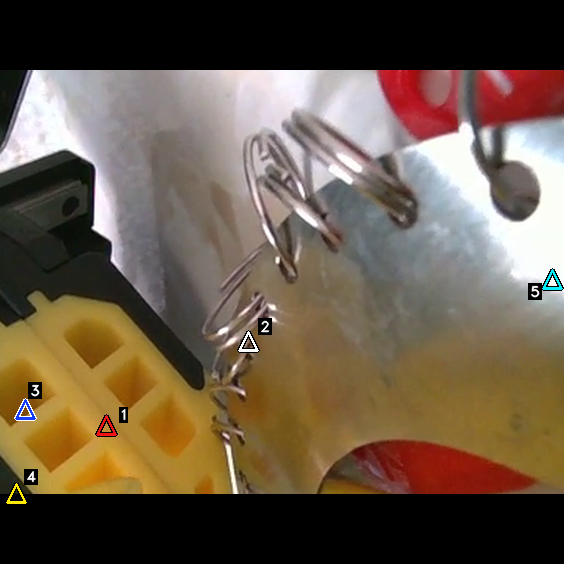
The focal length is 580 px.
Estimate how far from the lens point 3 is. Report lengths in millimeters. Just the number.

106

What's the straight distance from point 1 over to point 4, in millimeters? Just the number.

19

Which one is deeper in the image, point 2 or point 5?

point 2

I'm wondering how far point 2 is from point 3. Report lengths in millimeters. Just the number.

46

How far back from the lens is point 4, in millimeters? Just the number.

90

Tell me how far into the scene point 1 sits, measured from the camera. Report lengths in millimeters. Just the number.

104

